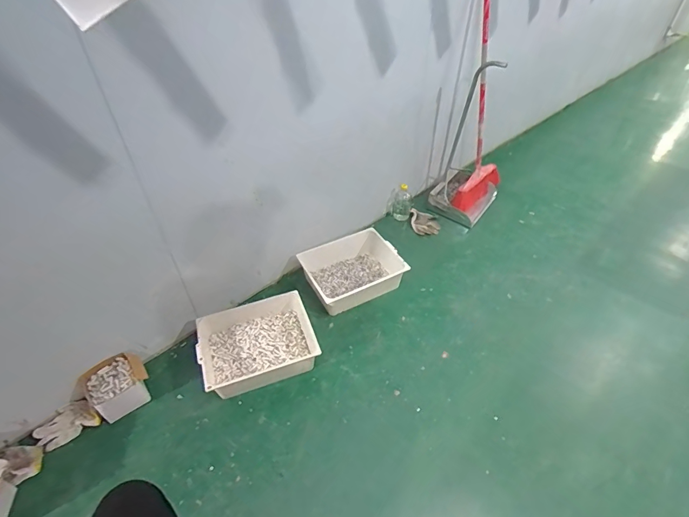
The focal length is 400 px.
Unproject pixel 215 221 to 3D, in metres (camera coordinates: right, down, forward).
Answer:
(-0.429, -0.121, 1.336)

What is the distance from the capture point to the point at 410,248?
71.09 inches

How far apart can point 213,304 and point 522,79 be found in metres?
1.981

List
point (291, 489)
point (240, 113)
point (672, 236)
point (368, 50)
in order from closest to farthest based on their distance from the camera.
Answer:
1. point (291, 489)
2. point (240, 113)
3. point (368, 50)
4. point (672, 236)

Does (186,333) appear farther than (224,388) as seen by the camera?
Yes

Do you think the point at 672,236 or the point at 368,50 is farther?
the point at 672,236

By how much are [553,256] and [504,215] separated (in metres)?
0.298

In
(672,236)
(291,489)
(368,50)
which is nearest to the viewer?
(291,489)

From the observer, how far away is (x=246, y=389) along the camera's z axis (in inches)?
49.78

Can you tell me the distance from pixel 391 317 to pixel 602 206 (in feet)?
4.415

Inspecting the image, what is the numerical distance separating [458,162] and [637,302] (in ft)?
3.274

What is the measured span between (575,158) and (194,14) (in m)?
2.188

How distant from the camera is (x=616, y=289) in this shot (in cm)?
156.1

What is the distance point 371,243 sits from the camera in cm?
167.4

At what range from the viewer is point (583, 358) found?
1.367 metres

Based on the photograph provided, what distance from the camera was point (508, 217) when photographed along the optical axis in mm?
1863

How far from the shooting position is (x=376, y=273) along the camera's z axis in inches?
64.07

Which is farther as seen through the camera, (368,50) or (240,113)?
(368,50)

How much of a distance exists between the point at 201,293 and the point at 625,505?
1.375 metres

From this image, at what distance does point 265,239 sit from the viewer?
1499 millimetres

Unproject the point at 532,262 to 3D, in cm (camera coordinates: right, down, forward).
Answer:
(77.2, 1.7, 165.0)

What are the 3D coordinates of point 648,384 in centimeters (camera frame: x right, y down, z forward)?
(97.2, 40.4, 128.6)

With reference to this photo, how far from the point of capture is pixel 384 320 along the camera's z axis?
1.456 m
